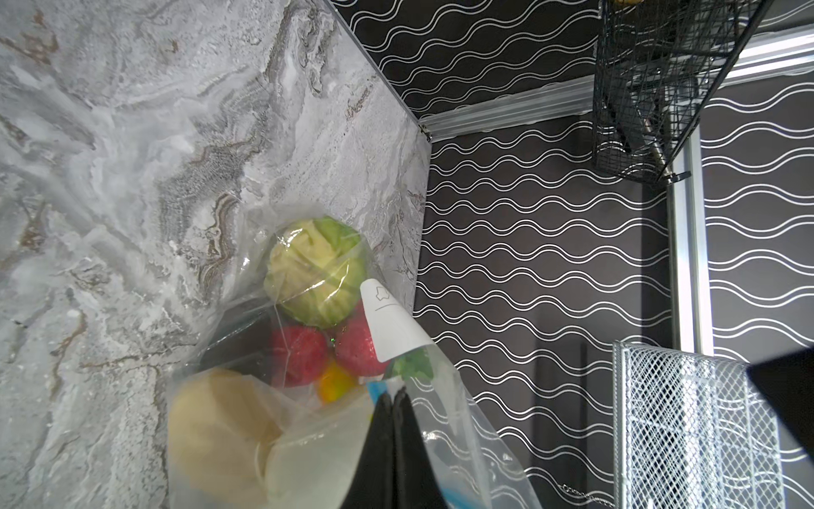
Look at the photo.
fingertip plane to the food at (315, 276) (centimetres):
14.2
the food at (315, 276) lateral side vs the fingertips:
left
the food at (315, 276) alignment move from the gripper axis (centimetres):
6.2 to the left, then 4.1 down
